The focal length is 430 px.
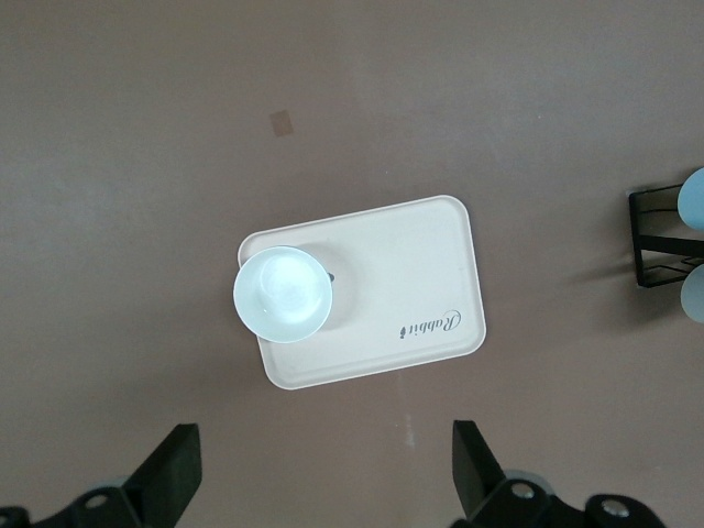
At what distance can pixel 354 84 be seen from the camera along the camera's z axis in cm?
53.4

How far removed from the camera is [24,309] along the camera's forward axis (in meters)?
0.568

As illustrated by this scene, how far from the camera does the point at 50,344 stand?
1.889 feet

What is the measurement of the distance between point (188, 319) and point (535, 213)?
19.10 inches

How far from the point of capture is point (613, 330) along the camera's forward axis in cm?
59.1

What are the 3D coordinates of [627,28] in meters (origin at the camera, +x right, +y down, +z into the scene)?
(0.342, -0.302, 0.531)

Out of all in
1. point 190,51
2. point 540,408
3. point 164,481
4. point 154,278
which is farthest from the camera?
point 540,408

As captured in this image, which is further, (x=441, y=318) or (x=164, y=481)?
(x=441, y=318)

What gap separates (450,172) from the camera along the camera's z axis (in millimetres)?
553

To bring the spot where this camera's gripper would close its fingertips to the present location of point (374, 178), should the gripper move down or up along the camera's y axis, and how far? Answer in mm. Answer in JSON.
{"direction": "up", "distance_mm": 179}

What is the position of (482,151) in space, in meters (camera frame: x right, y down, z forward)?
(0.164, -0.152, 0.550)

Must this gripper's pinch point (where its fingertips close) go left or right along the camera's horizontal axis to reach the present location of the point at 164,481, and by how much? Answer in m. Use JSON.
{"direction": "left", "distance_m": 0.045}

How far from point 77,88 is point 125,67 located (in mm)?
67

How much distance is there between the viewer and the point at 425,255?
0.567 metres

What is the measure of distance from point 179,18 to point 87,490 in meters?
0.655

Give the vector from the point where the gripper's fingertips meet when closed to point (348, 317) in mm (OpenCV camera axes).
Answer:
(0, 3, 413)

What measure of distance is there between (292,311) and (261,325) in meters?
0.046

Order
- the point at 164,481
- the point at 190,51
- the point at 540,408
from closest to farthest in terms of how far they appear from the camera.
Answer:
the point at 164,481
the point at 190,51
the point at 540,408

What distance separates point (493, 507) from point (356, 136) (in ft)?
1.636

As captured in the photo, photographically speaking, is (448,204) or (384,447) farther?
(384,447)

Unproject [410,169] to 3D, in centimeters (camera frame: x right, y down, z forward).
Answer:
(7.2, -12.8, 55.1)

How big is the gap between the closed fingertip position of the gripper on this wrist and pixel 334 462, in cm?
49.7

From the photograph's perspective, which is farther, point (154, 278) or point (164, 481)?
point (154, 278)

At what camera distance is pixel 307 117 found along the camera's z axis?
53.8 cm

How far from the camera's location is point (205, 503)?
61.6 cm

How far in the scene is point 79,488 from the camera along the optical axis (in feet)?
1.995

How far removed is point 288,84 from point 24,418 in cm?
58.4
